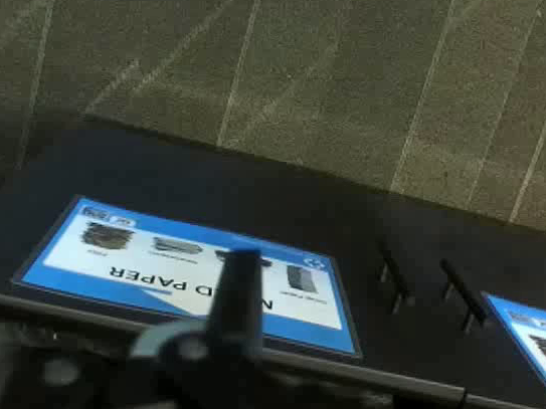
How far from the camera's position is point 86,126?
1.118 metres

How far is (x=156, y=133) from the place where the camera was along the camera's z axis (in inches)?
47.99

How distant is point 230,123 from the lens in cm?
122.4

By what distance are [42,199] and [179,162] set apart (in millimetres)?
301

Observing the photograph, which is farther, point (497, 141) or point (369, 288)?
point (497, 141)

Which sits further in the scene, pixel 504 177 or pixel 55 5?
pixel 504 177

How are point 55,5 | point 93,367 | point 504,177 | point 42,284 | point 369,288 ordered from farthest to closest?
point 504,177 > point 55,5 > point 369,288 > point 42,284 > point 93,367

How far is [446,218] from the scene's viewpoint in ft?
3.826

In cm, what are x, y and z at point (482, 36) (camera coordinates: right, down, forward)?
(34.7, -27.9, 119.1)

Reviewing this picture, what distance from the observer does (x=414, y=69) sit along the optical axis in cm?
120.4

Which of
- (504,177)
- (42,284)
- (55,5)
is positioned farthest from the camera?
(504,177)

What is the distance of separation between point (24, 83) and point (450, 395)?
2.854 ft

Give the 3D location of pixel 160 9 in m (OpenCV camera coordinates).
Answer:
(-0.177, -0.309, 1.165)

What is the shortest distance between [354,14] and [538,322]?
0.587 metres

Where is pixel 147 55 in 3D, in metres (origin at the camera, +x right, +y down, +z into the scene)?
(-0.200, -0.239, 1.187)

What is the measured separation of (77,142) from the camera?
1.018 meters

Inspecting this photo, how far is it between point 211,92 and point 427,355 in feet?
2.194

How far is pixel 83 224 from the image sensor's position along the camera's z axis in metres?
0.744

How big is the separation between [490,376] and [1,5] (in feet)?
3.012

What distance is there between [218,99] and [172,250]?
51.7cm

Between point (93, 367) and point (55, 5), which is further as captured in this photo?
point (55, 5)

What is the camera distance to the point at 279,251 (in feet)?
2.694

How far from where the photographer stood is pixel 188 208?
0.876 metres
